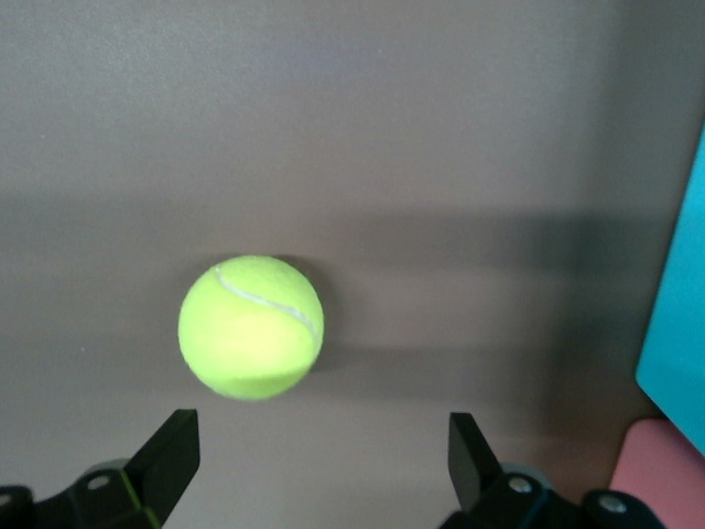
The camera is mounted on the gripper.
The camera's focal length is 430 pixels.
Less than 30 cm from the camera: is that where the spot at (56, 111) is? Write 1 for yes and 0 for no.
1
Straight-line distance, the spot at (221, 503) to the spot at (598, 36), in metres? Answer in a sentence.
Taking depth into account, the spot at (221, 503) and the spot at (598, 36) are 0.330 m apart.
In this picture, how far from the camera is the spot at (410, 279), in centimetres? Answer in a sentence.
The camera is separated from the spot at (410, 279) by 22.7 cm.
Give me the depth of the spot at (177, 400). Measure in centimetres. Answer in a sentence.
The estimated depth of the spot at (177, 400) from the camera is 24.6 cm.
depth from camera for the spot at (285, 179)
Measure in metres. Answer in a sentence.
The spot at (285, 179) sits 0.211 m from the camera.
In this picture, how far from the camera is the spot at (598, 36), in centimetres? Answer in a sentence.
The distance from the camera to the spot at (598, 36) is 19.4 cm.
